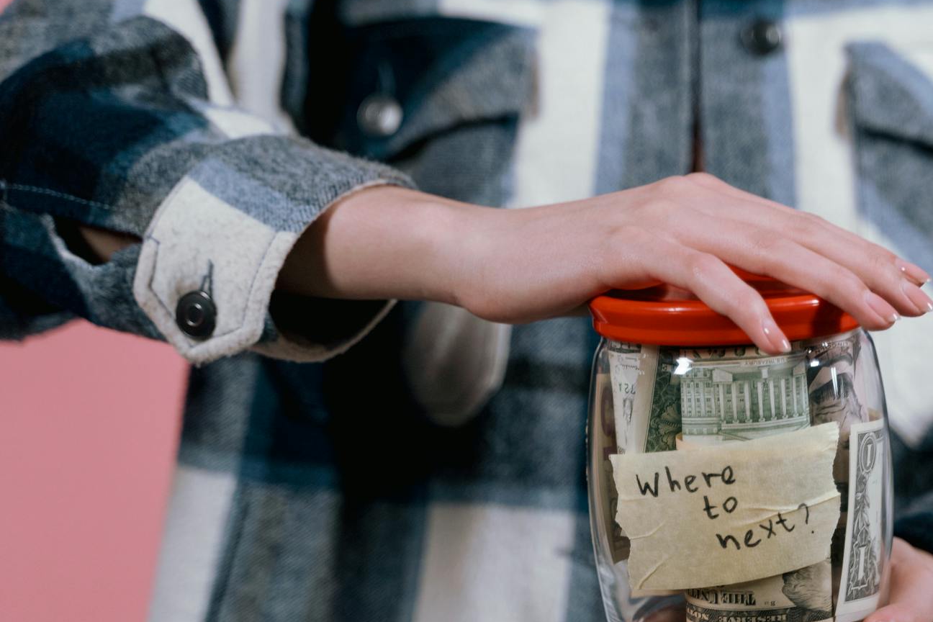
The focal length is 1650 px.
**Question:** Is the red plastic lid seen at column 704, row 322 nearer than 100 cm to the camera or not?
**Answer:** Yes.

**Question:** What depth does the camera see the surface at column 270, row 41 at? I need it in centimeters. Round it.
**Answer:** Approx. 87 cm.

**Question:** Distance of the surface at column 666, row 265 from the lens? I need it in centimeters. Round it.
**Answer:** Approx. 59 cm.

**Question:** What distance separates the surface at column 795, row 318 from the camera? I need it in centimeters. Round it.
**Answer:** Approx. 59 cm.

